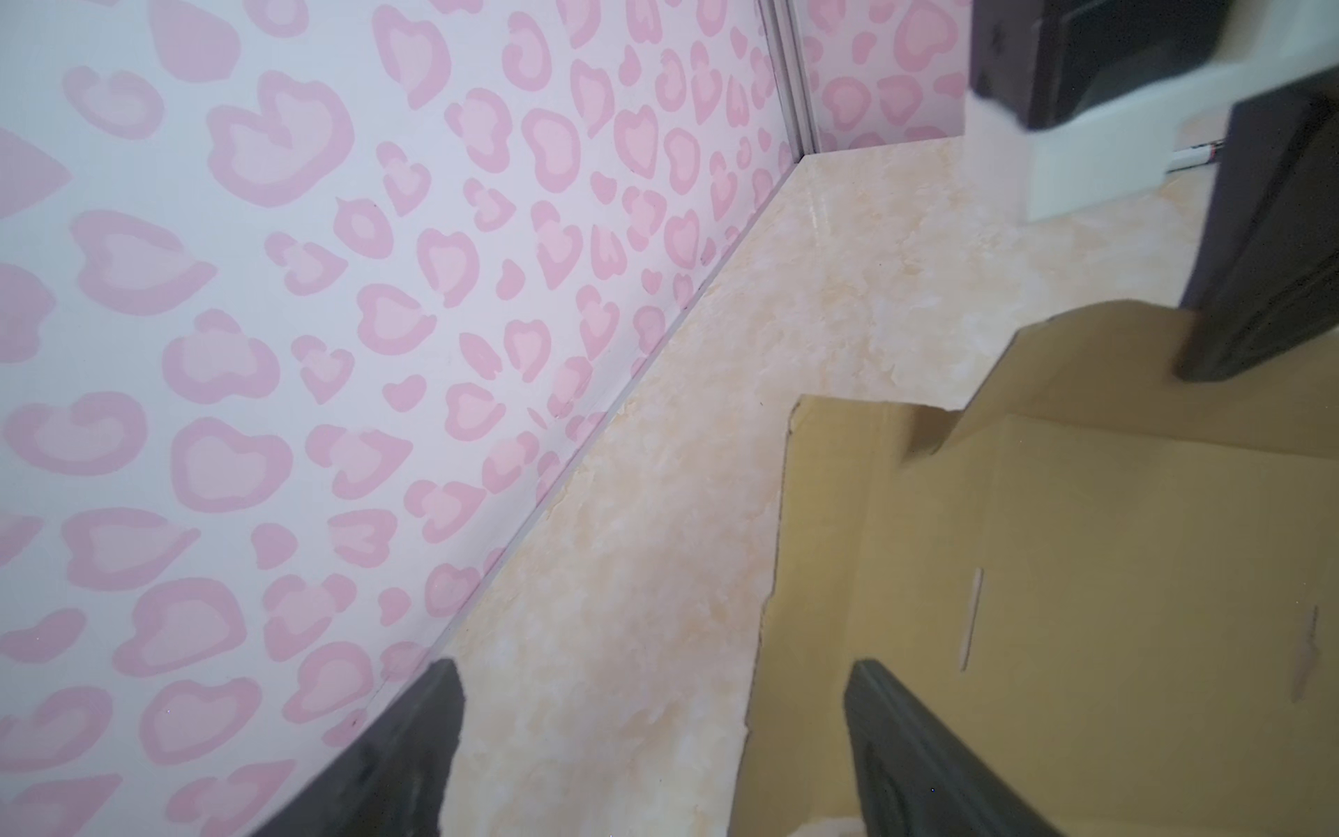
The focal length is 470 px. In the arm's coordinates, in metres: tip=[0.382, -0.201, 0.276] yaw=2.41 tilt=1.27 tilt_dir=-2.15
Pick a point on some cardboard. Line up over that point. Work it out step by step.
Cardboard: at (1137, 498)
Where the gripper would land: (855, 823)
Error right in the picture ~ 0.148 m
Error up in the picture ~ 0.073 m
Picture right, in the arm's axes = (cos(yaw), sin(yaw)) = (cos(2.41), sin(2.41)) = (-0.744, 0.668)
Picture up, in the arm's axes = (-sin(yaw), cos(yaw)) = (-0.668, -0.744)
Move = error right * picture right + error up * picture up = 0.148 * (-0.744, 0.668) + 0.073 * (-0.668, -0.744) = (-0.159, 0.045) m
Goal = tip + move = (0.382, -0.201) + (-0.159, 0.045) = (0.223, -0.156) m
Distance to move = sqrt((-0.159)**2 + 0.045**2) = 0.165 m
Lined up already (within 0.02 m)? 0.165 >= 0.02, so no
